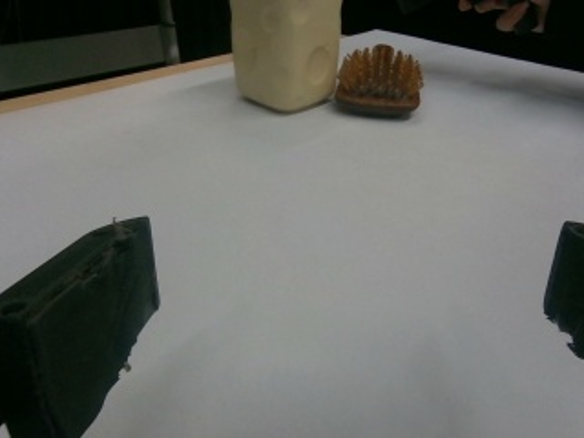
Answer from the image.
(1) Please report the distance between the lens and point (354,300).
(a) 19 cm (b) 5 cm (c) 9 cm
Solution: a
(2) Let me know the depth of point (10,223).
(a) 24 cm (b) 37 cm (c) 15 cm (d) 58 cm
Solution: a
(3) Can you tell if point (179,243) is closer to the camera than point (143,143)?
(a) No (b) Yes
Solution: b
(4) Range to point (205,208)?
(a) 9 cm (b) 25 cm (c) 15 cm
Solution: b
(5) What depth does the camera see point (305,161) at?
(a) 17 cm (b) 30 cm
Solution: b
